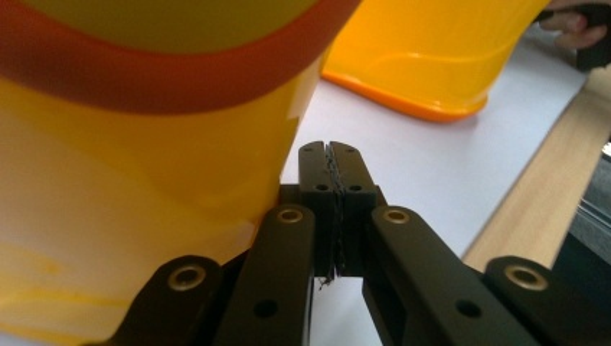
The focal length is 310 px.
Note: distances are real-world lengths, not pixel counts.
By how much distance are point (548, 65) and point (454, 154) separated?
0.178 metres

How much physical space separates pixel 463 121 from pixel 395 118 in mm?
52

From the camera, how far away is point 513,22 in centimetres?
17.0

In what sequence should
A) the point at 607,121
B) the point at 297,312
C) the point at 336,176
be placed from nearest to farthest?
1. the point at 297,312
2. the point at 336,176
3. the point at 607,121

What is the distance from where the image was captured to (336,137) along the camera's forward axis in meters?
0.189

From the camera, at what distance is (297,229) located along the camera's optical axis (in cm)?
7.3

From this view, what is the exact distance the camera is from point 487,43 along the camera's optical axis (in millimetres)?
175

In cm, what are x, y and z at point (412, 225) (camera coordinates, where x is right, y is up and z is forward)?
(2.6, -1.2, 7.3)

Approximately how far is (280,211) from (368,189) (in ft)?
0.085

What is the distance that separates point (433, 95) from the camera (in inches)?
7.89

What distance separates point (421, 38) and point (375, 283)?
0.156 metres

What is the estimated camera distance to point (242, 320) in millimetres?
49

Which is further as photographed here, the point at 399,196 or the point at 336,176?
the point at 399,196

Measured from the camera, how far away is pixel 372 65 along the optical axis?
0.203 m

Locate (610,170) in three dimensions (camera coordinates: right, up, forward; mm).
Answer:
(1122, 6, 1136)

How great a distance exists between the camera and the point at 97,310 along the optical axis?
102 millimetres

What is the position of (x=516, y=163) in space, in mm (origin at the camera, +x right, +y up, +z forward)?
(138, 6, 202)

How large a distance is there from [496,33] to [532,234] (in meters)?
0.118

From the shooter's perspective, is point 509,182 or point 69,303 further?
point 509,182

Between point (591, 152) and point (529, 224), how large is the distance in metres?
0.113

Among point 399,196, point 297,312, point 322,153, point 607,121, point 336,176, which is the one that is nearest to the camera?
point 297,312

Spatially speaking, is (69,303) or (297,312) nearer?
(297,312)

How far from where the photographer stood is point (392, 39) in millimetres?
188
